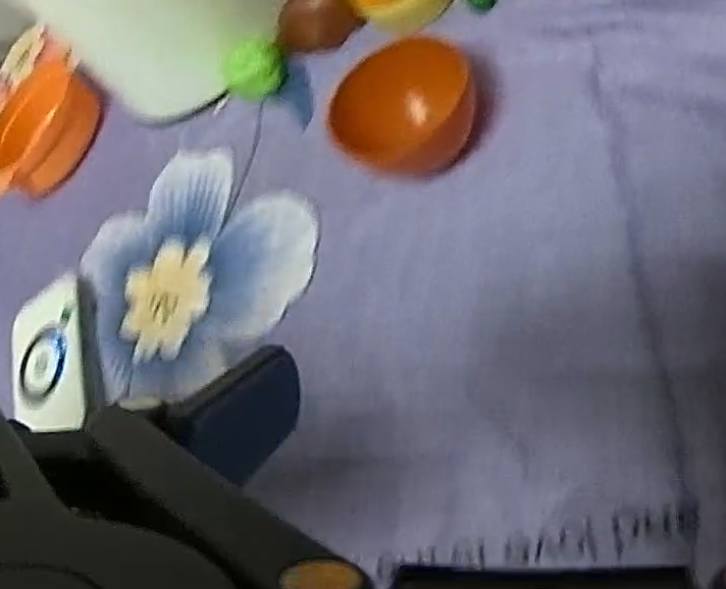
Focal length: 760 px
Between pixel <377, 546> and pixel <52, 293>, the greater distance from the camera belongs to pixel <52, 293>.
When pixel <543, 563> and pixel <27, 6> are compared by camera distance, the farther is pixel <27, 6>.
The distance of pixel <52, 293> from pixel <27, 6> is about 16 centimeters.
Taking depth into account, pixel <543, 563> and pixel <235, 509> are 19 centimeters apart.
Pixel <235, 509> lies at roughly 7 centimeters from the camera.
Of the two, pixel <548, 483> and pixel <289, 453>, the farther is pixel <289, 453>.
As the crow flies, pixel <289, 453> to pixel <377, 546> is 6 centimeters.
